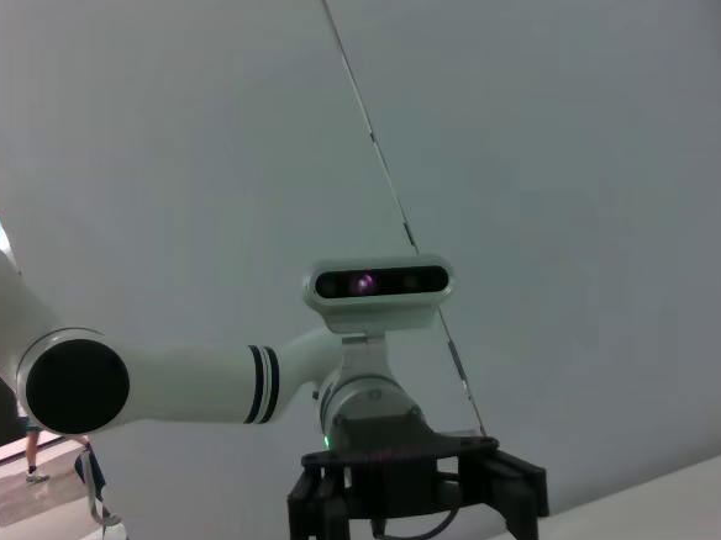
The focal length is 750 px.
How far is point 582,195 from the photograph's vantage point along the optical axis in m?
0.727

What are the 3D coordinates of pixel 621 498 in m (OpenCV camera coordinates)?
(0.243, 0.214, 0.701)

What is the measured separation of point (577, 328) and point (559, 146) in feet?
0.587

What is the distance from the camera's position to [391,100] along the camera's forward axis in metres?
0.716

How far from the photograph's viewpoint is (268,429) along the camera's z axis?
2.368ft

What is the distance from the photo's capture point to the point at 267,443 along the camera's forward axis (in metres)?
0.725

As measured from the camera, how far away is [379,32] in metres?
0.713

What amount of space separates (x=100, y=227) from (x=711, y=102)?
1.954 ft

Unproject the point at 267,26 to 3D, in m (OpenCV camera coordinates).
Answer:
(-0.088, -0.230, 0.709)

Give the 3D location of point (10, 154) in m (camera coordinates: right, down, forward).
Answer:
(-0.323, -0.107, 0.700)

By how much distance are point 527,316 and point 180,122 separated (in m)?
0.381

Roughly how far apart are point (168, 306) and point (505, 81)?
38.7 centimetres

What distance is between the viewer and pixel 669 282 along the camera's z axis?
733mm

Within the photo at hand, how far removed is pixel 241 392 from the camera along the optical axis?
0.500 meters

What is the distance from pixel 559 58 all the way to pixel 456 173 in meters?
0.147

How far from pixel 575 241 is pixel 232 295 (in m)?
0.337

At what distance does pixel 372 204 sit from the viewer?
2.359ft

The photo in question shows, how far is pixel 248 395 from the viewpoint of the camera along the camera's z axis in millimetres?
504
